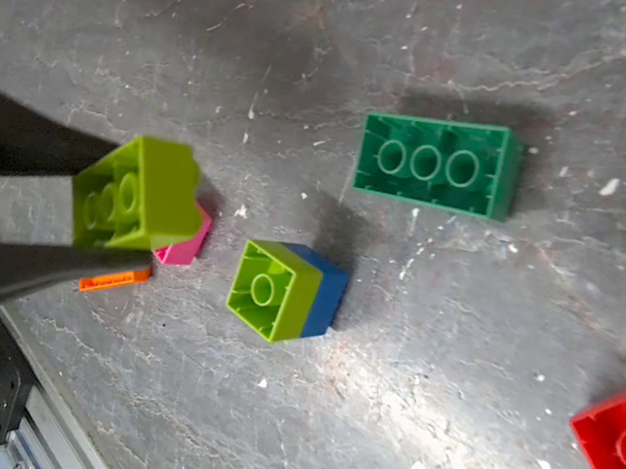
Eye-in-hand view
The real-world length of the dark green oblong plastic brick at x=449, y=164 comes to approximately 6.8 centimetres.
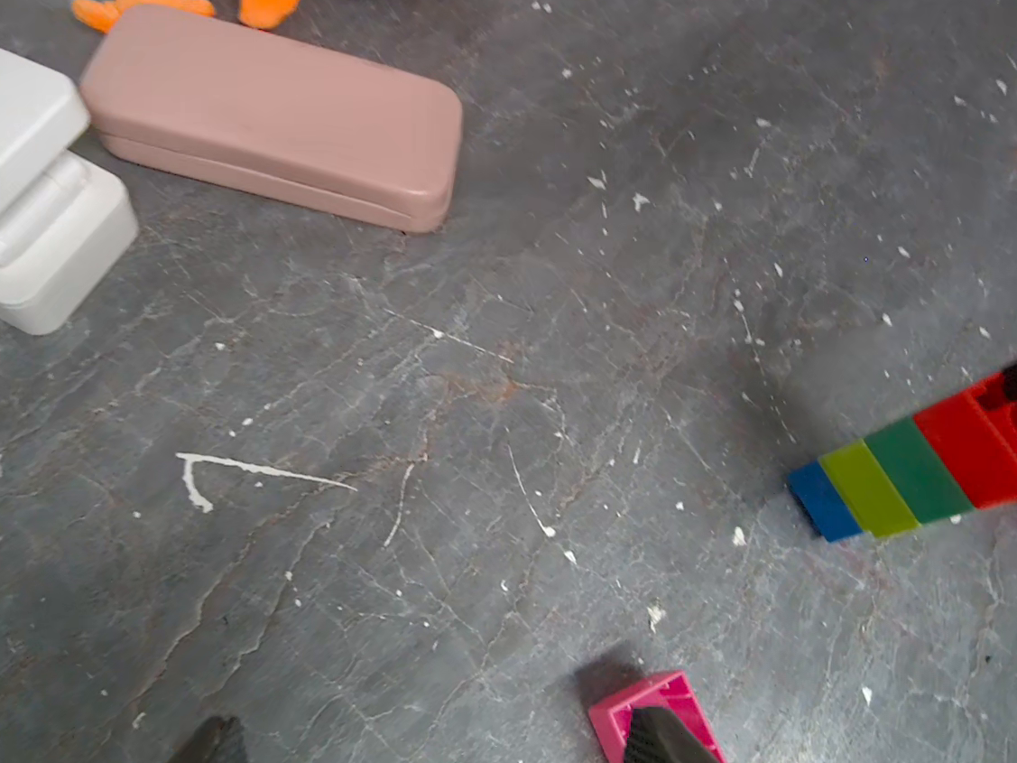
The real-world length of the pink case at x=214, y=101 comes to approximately 15.9 centimetres.
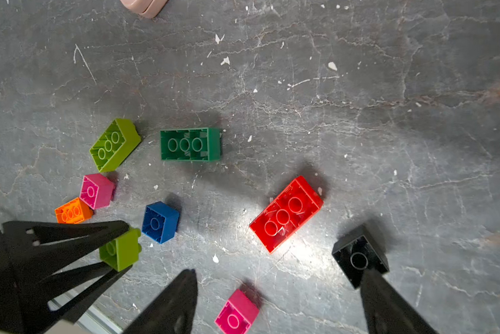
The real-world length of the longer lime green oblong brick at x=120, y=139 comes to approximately 7.2 centimetres.
